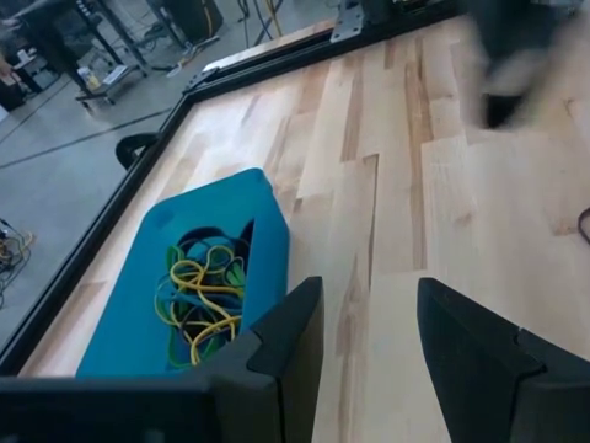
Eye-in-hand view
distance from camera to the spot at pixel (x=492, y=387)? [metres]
Around 0.063 metres.
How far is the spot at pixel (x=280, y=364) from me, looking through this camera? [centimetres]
Around 6.2 centimetres.
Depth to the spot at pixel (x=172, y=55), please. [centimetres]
Around 435.6 centimetres.
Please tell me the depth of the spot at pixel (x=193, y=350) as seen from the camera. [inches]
Around 12.0 inches.
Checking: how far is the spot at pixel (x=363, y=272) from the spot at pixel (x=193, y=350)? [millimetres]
Around 141 millimetres.
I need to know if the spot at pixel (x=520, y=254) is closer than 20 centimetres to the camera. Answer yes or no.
No.
